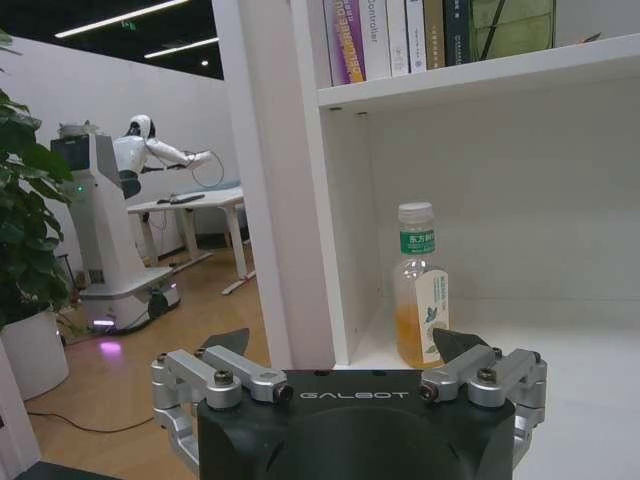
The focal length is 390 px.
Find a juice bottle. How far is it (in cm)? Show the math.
Pixel: (421, 284)
Endpoints: (394, 286), (447, 284)
Size in the image = √((447 - 394)² + (286 - 284)²) = 53 px
Real size ≈ 6.3 cm
Depth = focal length × real size / size in the image = 390 × 6.3 / 53 = 46.4 cm
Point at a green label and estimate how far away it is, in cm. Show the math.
Pixel: (414, 242)
Endpoints: (401, 243), (434, 242)
Size in the image = √((434 - 401)² + (243 - 242)²) = 33 px
Real size ≈ 3.9 cm
Depth = focal length × real size / size in the image = 390 × 3.9 / 33 = 46.1 cm
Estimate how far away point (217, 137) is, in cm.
509.1
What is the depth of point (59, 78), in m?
3.501
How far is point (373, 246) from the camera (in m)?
0.674
